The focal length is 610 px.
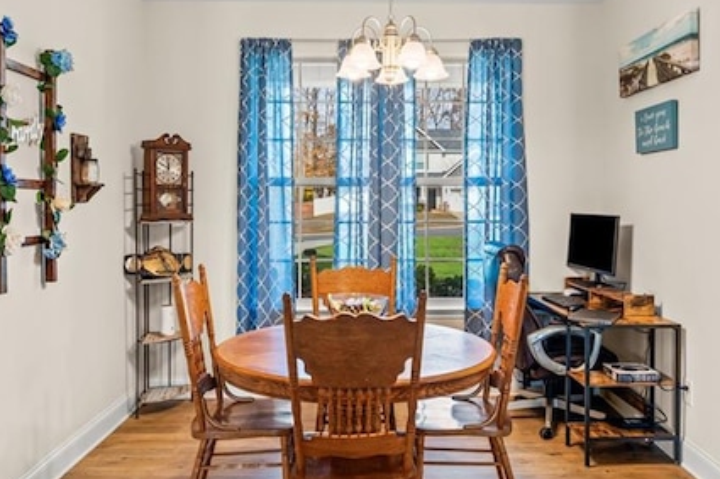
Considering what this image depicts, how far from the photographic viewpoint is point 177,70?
4.18 m

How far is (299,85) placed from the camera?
14.1 ft

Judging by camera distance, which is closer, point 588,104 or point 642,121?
point 642,121

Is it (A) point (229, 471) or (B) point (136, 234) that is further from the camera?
(B) point (136, 234)

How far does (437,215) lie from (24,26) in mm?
2736

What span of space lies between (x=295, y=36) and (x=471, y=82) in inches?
49.5

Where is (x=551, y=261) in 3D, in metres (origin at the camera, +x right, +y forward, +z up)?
(1.35, 4.29, -0.15)

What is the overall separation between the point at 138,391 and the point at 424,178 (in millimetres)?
2373

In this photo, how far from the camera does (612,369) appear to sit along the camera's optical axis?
317cm

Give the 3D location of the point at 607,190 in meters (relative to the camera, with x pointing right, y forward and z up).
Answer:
(1.64, 4.00, 0.33)

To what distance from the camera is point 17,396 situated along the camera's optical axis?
2.70 metres

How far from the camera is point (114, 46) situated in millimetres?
3665

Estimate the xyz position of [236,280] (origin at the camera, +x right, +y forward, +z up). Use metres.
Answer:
(-0.85, 4.25, -0.28)

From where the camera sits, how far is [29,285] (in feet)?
9.11

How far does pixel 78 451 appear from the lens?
323 cm

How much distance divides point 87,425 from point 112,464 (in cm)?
31

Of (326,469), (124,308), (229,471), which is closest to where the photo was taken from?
(326,469)

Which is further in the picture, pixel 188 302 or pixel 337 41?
pixel 337 41

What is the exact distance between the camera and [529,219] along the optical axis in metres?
4.26

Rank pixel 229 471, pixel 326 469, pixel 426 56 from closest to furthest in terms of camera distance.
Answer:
pixel 326 469
pixel 426 56
pixel 229 471

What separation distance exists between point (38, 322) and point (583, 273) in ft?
10.7

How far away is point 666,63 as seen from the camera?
10.4 feet

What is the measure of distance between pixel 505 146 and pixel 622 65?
35.0 inches
